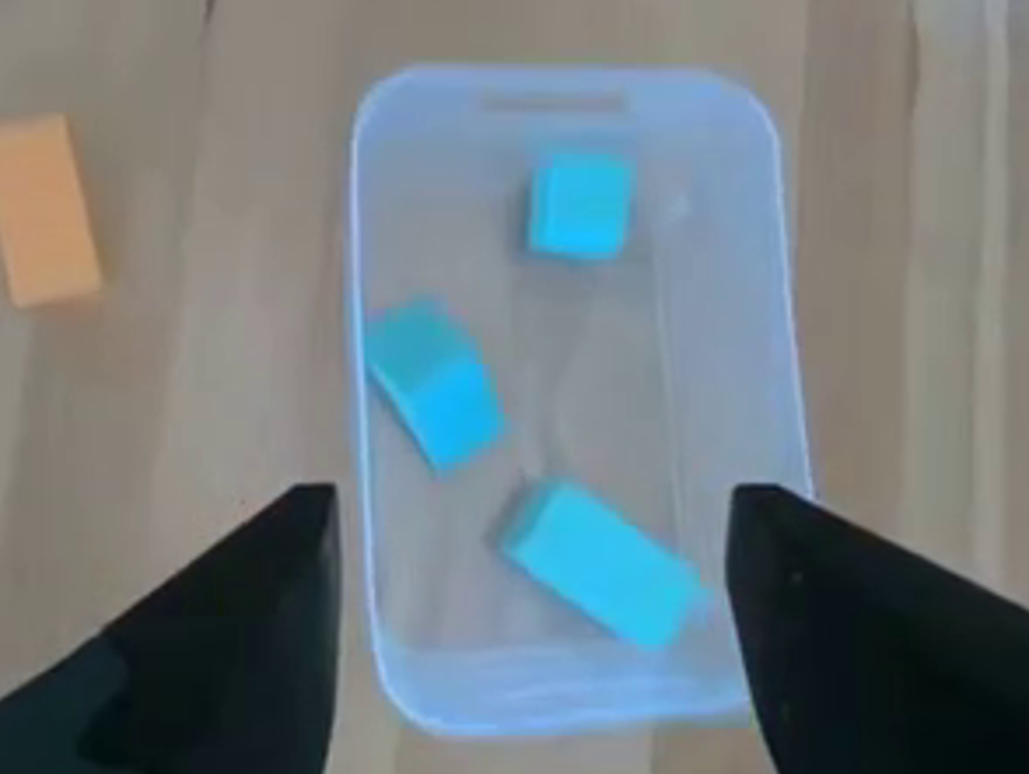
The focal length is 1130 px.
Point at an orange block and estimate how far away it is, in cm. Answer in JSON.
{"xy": [29, 159], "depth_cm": 39.3}
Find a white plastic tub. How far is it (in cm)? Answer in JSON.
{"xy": [635, 344], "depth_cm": 43.4}
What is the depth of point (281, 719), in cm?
8.1
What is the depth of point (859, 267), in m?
0.457
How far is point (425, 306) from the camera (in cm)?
41.3
